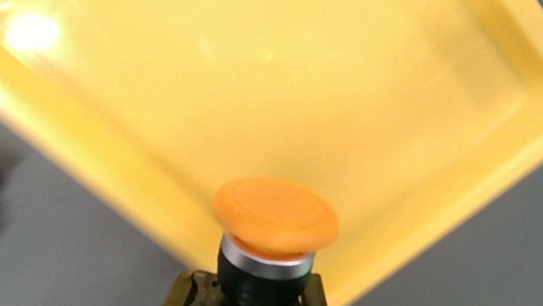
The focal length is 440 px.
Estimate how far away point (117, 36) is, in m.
0.272
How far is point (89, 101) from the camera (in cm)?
28.7
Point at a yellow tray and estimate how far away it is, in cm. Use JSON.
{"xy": [335, 33], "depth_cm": 27.3}
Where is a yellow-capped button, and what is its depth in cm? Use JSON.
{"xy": [277, 215], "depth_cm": 12.9}
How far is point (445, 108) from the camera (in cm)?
29.4
